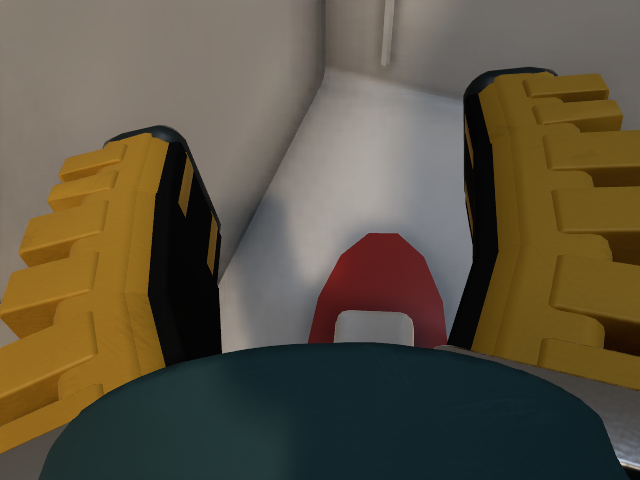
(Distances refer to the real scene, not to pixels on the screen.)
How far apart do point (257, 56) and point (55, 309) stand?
0.601 ft

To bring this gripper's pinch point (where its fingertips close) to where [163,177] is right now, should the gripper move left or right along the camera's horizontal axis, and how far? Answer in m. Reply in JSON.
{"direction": "left", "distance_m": 0.032}

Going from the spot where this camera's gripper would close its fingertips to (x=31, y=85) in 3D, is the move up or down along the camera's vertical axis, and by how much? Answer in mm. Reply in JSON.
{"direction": "up", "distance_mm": 29}

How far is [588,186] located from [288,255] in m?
0.193

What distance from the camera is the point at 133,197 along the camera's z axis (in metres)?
0.099

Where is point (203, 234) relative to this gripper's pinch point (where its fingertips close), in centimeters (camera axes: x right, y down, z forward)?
(-2.7, 1.0, 0.1)

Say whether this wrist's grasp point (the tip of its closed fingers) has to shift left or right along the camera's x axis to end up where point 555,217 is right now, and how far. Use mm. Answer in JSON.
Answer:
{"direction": "right", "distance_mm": 30}

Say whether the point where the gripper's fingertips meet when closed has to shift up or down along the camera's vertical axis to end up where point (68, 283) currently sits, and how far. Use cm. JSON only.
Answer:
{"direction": "down", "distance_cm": 1.8}

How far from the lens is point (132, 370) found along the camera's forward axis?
2.80 inches

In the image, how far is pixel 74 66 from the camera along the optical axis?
0.507ft

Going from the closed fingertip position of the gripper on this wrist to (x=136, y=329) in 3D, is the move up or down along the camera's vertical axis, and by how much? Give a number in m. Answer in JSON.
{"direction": "down", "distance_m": 0.023}

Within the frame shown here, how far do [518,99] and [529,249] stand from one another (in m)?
0.037

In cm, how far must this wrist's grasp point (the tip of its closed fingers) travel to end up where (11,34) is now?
8.8

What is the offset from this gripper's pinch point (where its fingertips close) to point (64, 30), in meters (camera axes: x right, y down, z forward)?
(-0.070, -0.045, 0.030)

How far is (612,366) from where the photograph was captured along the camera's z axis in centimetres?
5.9

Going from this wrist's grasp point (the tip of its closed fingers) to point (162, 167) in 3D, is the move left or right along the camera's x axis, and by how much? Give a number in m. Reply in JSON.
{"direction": "left", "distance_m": 0.033}

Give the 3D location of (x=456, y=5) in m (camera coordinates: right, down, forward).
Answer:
(0.064, -0.109, 0.259)

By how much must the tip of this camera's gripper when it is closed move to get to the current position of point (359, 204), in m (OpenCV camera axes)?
(0.017, -0.006, 0.153)

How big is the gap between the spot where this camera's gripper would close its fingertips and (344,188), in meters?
0.160

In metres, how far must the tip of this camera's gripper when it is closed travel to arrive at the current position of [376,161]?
0.167
